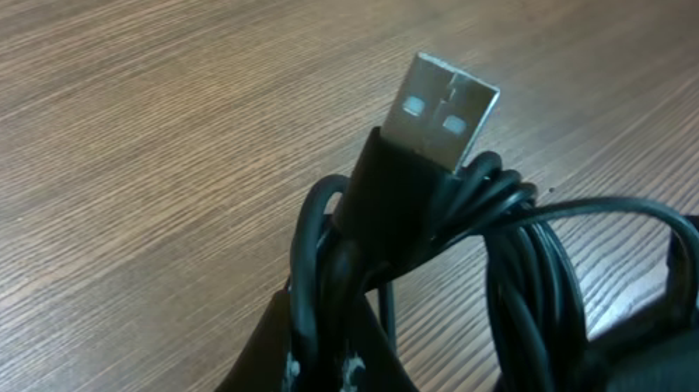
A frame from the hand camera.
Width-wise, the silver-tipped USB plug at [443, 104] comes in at 19 millimeters.
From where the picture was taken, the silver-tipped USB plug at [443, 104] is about 98 millimeters away.
